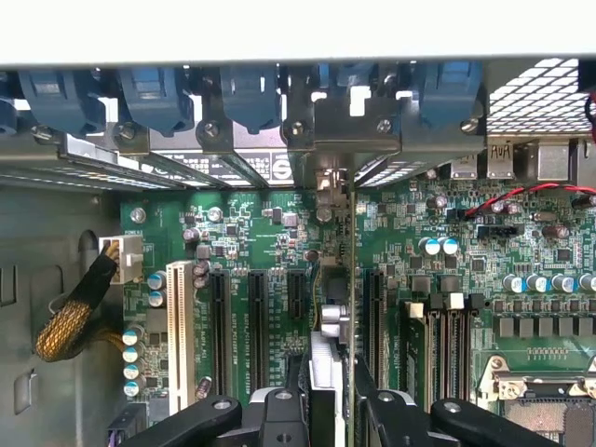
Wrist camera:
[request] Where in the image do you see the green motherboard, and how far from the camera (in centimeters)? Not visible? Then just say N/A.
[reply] [252, 234], 19.9 cm
